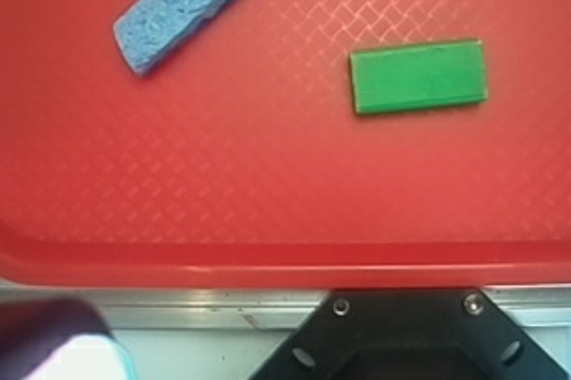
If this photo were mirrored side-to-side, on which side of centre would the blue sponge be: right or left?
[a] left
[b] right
[b] right
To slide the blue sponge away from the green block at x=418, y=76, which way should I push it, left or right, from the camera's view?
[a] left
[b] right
[a] left
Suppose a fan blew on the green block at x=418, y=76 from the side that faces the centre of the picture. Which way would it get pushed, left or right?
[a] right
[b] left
[a] right
